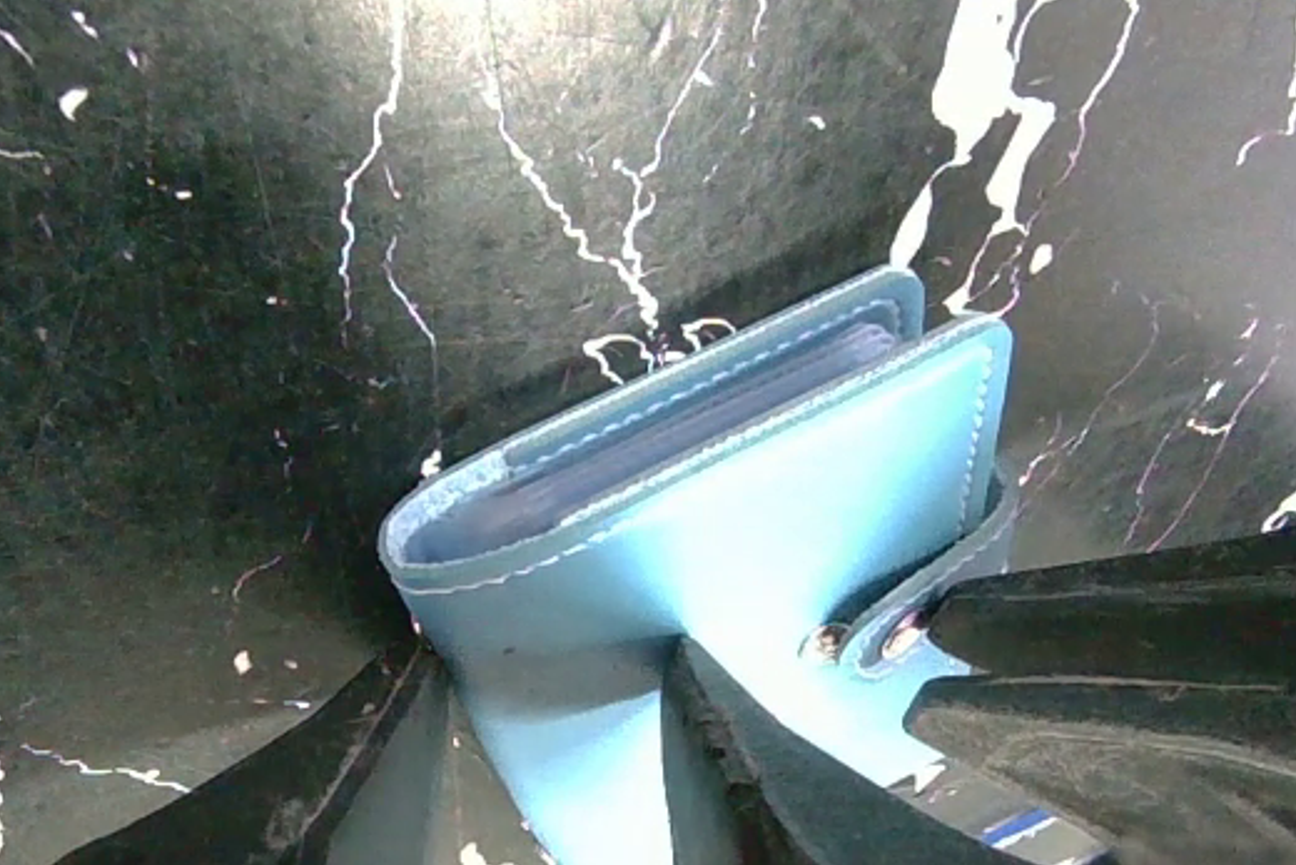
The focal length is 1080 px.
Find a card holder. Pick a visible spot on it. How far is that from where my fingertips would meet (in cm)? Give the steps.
Where the fingertips would meet: pixel (546, 645), depth ≈ 14.9 cm
Card holder: pixel (763, 494), depth ≈ 12.7 cm
Ahead = object depth - fingertip depth = 12.7 - 14.9 = -2.2 cm
Right of the fingertips ≈ 2.6 cm
Down from the fingertips ≈ -2.0 cm
Total distance = √(ahead² + right² + down²) = √((-2.2)² + 2.6² + (-2.0)²) = 3.9 cm
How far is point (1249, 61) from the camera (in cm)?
14.0
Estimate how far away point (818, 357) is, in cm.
13.3
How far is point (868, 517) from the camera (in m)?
0.139
